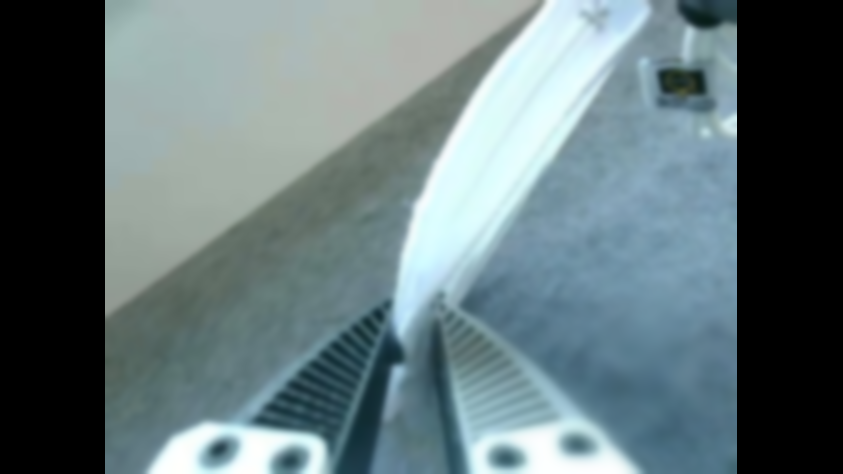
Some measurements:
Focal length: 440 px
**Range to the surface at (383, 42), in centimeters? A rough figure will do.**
45

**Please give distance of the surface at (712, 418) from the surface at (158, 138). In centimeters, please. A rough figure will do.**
47

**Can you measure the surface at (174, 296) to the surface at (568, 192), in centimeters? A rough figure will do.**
38

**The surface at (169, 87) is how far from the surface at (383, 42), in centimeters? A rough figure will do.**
20

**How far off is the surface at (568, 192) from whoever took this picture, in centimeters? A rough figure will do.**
33

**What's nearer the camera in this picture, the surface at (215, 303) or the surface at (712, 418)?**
surface at (712, 418)

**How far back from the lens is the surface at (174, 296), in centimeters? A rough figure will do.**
43

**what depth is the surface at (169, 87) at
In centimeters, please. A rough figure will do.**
39

